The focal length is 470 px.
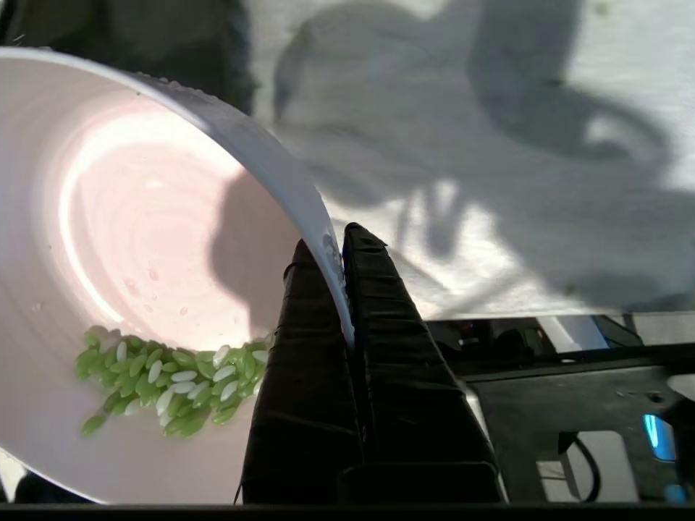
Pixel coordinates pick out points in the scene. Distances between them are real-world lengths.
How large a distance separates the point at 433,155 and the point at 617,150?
0.106m

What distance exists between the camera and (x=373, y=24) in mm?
300

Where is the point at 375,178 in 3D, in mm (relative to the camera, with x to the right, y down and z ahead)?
(19, -59, 339)

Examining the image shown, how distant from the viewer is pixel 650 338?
0.318m

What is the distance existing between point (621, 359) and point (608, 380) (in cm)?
1.5

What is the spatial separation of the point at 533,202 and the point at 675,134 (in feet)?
0.261

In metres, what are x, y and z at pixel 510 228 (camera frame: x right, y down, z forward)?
(0.108, -0.021, 0.323)

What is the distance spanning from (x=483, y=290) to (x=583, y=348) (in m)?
0.077

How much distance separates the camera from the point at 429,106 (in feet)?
1.002

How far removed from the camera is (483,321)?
13.95 inches

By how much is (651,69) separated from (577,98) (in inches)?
1.41

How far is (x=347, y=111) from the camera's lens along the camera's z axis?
1.070 ft

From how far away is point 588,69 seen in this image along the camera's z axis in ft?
0.897

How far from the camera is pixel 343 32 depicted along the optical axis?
1.014ft

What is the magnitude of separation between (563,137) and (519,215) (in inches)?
2.12

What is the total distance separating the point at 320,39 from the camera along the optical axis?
0.317 m

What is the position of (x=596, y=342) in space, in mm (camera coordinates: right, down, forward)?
(168, 56, 332)

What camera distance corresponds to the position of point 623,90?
274mm
